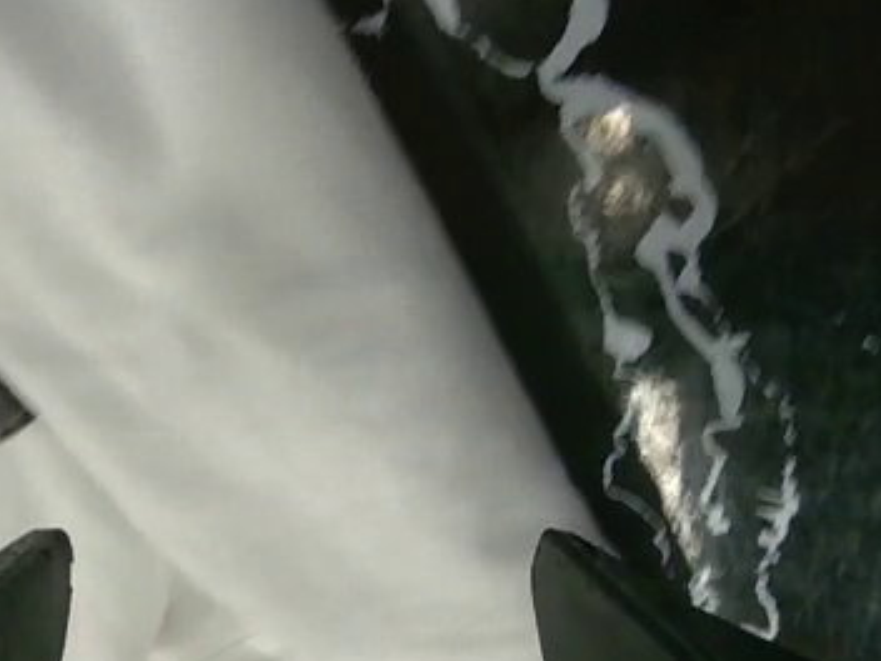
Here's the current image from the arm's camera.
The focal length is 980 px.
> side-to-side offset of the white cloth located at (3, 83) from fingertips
Left by 4.6 centimeters
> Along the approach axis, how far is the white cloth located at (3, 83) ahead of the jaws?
5.8 centimeters
